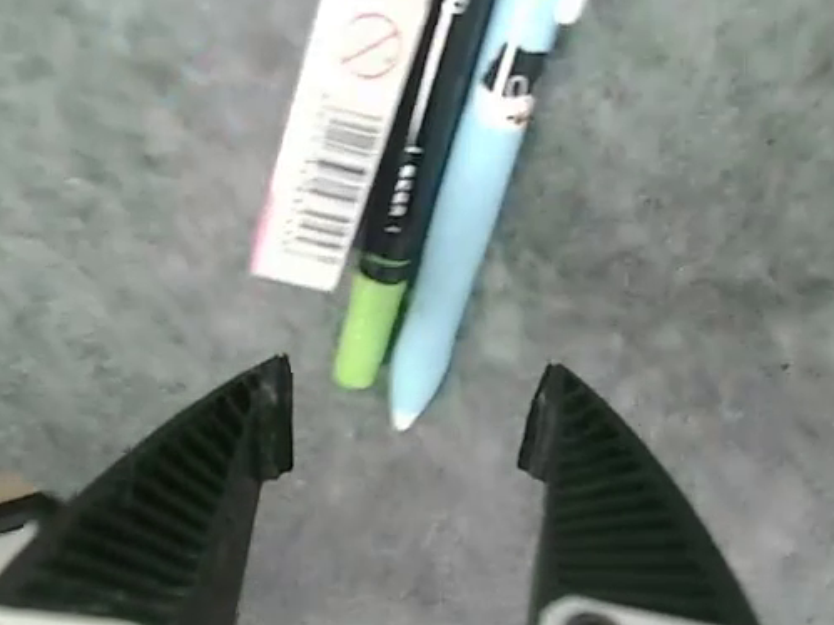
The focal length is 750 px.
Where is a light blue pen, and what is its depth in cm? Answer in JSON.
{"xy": [495, 149], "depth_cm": 12.8}
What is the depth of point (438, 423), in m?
0.165
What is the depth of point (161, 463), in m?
0.102
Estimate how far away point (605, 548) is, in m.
0.088
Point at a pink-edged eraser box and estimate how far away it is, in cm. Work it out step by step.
Location: (341, 134)
Edge pixels: (294, 95), (391, 121)
Apparent size = sqrt((391 - 294)**2 + (121 - 95)**2) = 100 px
Actual size ~ 1.6 cm
Distance = focal length * actual size / apparent size = 750 * 1.6 / 100 = 12.0 cm
